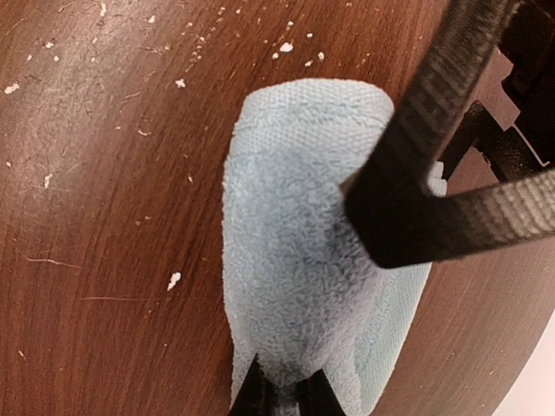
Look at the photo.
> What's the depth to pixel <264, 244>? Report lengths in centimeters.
approx. 7.1 cm
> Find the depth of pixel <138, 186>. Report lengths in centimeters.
approx. 10.0 cm
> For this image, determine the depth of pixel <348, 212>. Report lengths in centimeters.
approx. 4.9 cm
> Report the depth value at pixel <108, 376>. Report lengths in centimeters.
approx. 10.8 cm
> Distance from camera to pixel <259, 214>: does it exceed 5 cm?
yes
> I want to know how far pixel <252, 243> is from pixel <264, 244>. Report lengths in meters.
approx. 0.004 m
